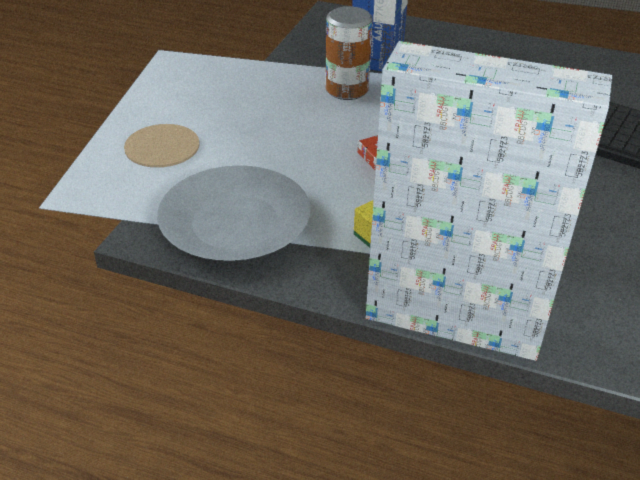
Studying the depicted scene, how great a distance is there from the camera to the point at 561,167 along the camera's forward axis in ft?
2.16

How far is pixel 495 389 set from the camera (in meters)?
1.88

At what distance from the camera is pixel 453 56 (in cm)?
67.1

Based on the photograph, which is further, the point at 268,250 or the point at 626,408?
the point at 268,250

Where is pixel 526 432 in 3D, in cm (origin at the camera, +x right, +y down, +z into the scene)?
(46.6, 43.4, 178.8)

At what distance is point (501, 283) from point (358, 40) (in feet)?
1.66

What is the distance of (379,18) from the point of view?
1205 mm

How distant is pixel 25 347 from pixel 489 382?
1.14 meters

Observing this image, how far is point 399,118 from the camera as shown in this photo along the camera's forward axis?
67.8 centimetres

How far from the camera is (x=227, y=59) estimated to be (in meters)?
1.28

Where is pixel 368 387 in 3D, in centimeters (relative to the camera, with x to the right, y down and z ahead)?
(11.5, 35.0, 188.1)

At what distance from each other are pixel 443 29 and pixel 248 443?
97.6 cm

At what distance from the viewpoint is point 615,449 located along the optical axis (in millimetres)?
1756

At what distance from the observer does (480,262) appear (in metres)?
0.75

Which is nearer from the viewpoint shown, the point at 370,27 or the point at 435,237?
the point at 435,237

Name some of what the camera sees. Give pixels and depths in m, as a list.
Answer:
- can [348, 52]: 1.135 m
- box [478, 192]: 0.700 m

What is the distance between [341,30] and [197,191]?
1.056 ft

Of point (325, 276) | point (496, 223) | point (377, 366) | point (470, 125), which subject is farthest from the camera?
point (377, 366)
